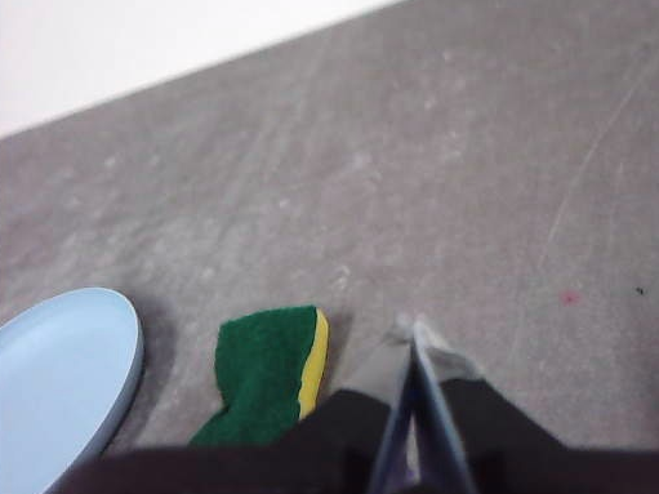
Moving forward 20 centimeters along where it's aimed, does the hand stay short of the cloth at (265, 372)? no
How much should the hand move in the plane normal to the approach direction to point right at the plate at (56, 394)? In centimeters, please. left: 25.6 centimeters, down: 19.3 centimeters
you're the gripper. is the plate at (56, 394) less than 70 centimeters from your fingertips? yes
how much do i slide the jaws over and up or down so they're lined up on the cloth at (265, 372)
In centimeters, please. left: 8.4 centimeters, down: 12.3 centimeters
